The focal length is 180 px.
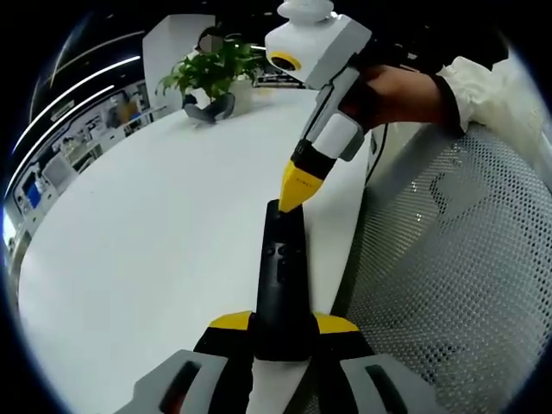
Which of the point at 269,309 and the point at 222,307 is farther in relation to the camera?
the point at 222,307

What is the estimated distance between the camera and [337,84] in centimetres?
10.6

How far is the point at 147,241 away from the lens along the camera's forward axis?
0.174 metres

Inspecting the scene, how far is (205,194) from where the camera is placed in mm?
229

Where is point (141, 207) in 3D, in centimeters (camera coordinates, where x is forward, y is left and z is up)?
(21.7, 22.5, 2.2)

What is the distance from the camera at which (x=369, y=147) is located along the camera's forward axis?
345mm

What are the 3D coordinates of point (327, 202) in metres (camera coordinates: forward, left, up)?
(0.214, -0.050, 0.023)

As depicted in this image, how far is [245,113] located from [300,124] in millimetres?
248

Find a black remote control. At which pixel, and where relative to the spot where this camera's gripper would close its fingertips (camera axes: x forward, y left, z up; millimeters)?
(280, 277), offset (-2, 1, 12)

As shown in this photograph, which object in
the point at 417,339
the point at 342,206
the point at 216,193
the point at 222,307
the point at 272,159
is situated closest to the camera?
the point at 417,339

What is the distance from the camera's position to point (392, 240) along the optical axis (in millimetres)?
152

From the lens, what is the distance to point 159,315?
0.388 feet

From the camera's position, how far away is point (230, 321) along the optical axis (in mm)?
87

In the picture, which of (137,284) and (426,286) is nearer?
(426,286)

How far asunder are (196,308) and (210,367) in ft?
0.307

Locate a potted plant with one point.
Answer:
(216, 65)

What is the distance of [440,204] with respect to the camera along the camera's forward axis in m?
0.113

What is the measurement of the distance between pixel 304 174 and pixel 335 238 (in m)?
0.073

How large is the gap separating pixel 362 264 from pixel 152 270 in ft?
0.711
